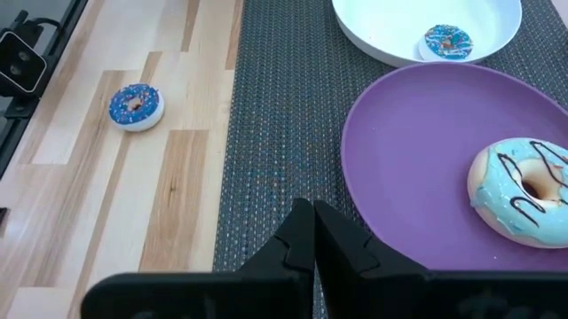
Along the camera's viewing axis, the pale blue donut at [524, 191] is 7.9 inches out.
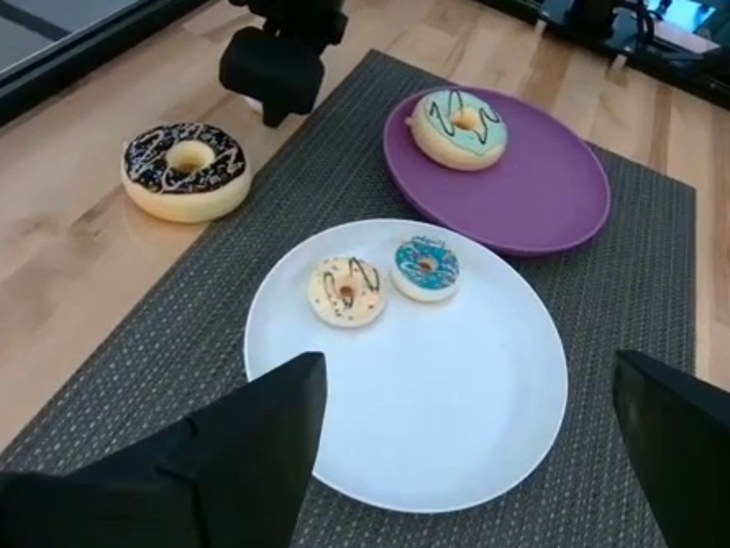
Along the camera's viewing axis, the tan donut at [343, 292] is 13.2 inches out.
